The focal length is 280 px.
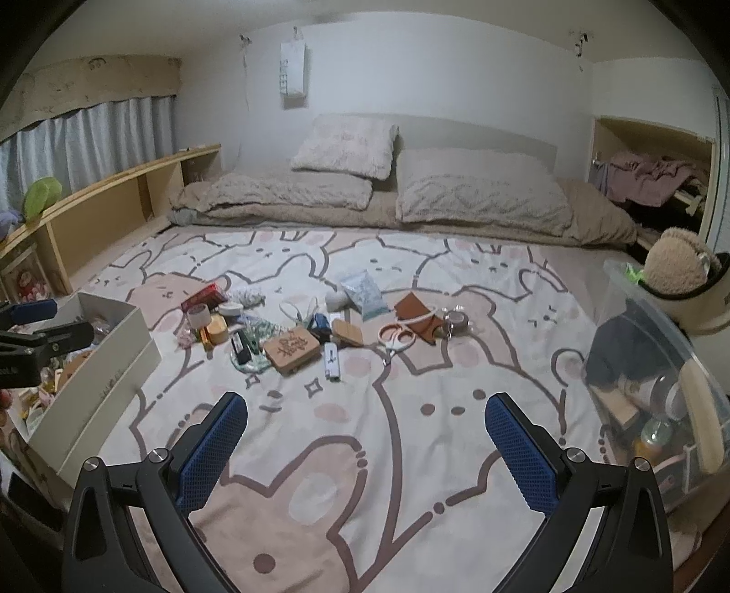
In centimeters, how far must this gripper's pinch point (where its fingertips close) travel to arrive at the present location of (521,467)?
7.6

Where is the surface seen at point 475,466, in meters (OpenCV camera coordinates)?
(0.125, 0.177, 0.276)

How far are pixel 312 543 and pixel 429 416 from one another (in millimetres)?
214

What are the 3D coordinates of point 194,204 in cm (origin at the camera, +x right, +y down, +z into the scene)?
(-70.0, -44.4, 92.2)

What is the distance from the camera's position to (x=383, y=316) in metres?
0.533

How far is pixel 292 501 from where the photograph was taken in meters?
0.245

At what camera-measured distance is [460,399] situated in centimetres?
36.3

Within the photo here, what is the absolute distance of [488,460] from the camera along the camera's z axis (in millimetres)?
280

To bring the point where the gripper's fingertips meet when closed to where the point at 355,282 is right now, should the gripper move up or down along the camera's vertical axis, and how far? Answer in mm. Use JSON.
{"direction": "up", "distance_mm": 99}

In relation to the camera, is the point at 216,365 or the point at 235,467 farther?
the point at 216,365

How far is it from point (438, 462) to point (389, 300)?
0.351 meters

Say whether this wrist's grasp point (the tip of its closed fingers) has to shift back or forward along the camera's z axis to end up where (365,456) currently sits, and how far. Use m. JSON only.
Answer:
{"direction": "forward", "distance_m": 0.168}

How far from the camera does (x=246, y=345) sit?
1.405 ft

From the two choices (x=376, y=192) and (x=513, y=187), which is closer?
(x=513, y=187)

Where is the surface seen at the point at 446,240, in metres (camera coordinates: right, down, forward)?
(0.237, -0.221, 0.805)

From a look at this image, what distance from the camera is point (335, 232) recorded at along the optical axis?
0.839 m

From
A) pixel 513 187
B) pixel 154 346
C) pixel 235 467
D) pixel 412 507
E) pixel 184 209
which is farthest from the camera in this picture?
pixel 184 209

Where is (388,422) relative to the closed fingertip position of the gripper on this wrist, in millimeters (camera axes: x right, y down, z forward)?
(25, 100, 209)

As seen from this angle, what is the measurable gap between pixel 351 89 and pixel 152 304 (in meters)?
1.178

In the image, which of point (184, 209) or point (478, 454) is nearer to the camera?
point (478, 454)

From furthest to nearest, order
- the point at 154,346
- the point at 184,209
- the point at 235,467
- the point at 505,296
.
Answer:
the point at 184,209, the point at 505,296, the point at 154,346, the point at 235,467

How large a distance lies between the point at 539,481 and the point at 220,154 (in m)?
1.680

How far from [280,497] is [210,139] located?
5.388 ft

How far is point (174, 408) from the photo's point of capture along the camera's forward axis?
33.0 cm

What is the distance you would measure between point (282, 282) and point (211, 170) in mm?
1146

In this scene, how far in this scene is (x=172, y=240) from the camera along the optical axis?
82.4 centimetres

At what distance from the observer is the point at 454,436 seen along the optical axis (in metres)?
0.315
